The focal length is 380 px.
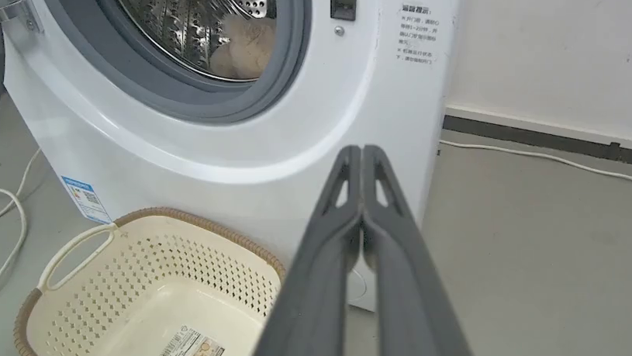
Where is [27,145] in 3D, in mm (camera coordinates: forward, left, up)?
(999, 720, 84)

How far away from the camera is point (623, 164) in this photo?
2.632ft

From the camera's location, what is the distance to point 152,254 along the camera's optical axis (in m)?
0.64

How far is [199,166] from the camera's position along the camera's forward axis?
533 millimetres

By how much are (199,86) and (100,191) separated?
0.28m

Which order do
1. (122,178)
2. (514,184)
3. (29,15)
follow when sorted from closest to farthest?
1. (29,15)
2. (122,178)
3. (514,184)

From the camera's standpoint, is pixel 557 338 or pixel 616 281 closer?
pixel 557 338

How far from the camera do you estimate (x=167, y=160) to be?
0.54 m

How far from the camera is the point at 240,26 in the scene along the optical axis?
0.58 meters

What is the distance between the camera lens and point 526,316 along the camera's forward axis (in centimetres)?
60.3

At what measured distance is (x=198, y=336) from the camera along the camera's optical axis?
0.61 m

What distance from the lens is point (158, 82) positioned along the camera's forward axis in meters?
0.50

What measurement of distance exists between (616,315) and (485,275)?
20.7 centimetres

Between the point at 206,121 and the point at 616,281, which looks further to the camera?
the point at 616,281

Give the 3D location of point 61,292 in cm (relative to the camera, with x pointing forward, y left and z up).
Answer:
(54.2, 33.3, -14.8)

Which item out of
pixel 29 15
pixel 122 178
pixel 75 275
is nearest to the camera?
pixel 29 15

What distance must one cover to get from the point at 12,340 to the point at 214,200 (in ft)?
1.33

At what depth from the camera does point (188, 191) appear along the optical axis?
560 millimetres

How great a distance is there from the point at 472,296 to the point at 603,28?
1.876ft

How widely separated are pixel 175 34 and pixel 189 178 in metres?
0.21

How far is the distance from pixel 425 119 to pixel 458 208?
49.3cm

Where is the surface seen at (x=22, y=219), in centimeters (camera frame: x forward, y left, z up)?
(81.9, 59.0, -8.0)

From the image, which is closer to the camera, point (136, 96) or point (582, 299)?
point (136, 96)
